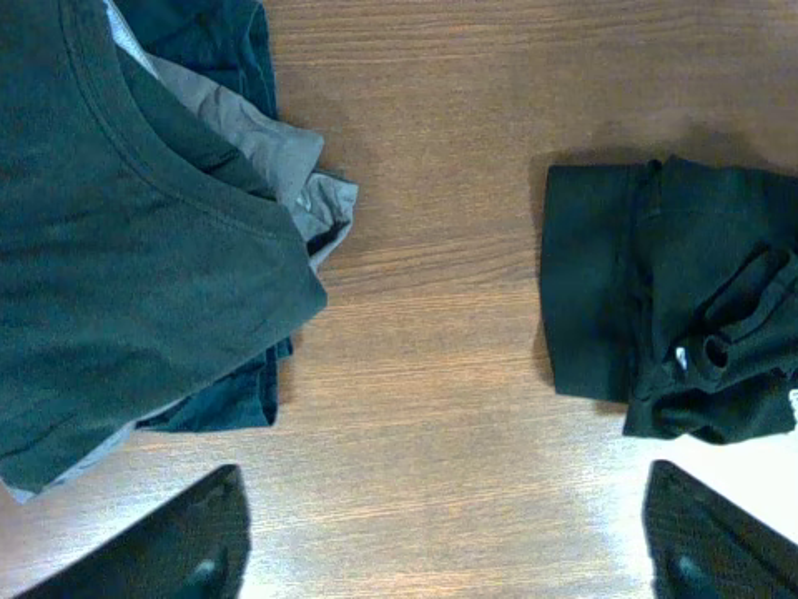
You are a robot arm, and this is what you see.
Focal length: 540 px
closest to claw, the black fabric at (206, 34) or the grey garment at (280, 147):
The grey garment.
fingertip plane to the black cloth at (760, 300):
269mm.
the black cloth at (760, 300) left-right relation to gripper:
Right.
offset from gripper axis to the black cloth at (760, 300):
217mm right, 94mm down.
